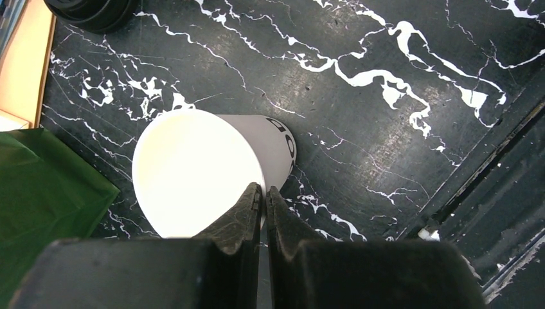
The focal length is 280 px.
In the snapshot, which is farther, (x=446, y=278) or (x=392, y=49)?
(x=392, y=49)

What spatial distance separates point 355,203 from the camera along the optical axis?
25.1 cm

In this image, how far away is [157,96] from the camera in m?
0.278

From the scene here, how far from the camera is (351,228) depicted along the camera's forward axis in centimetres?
25.5

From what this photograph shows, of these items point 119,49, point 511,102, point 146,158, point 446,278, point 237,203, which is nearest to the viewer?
point 446,278

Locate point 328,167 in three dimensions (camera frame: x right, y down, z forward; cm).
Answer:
(5.5, 0.9, 25.2)

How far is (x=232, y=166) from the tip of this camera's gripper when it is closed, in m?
0.050

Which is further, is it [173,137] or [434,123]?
[434,123]

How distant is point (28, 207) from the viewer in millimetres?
213

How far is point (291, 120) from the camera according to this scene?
0.831ft

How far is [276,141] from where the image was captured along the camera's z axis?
196 mm

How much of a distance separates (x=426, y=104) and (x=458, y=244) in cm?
12.5

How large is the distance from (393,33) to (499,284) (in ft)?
0.752

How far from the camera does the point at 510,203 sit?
22.6cm

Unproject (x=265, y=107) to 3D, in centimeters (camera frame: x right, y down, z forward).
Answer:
(-0.2, -4.6, 25.6)

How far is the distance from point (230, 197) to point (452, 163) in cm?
18.5

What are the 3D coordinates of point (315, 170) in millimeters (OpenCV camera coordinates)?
(44, 12, 255)

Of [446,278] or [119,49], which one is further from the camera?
[119,49]

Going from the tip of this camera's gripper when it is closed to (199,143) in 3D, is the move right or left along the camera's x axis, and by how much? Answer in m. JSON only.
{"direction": "left", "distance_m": 0.040}

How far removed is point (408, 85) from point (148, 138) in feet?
0.668

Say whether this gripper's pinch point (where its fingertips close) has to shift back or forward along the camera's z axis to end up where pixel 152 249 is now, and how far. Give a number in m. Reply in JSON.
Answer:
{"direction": "back", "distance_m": 0.117}

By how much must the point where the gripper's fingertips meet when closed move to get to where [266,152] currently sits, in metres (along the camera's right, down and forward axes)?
(0.002, -0.020, 0.008)

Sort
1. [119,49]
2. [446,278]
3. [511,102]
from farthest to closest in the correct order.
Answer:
[119,49]
[511,102]
[446,278]

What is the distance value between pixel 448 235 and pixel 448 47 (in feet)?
0.514

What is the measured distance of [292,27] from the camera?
24.2cm

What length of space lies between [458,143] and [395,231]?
9.1 centimetres

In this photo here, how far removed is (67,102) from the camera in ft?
0.991
